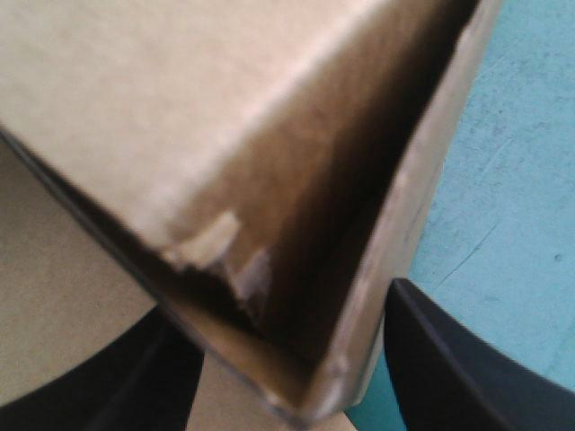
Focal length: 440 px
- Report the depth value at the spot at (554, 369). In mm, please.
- Approximately 206 millimeters.
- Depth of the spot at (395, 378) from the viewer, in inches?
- It's roughly 4.4 inches from the lens.
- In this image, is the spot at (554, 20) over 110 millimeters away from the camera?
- yep
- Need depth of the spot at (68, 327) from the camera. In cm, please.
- Its depth is about 24.3 centimeters.
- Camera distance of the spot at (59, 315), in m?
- Somewhere near 0.246 meters.
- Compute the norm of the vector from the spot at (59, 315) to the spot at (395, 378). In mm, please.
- 204 millimeters
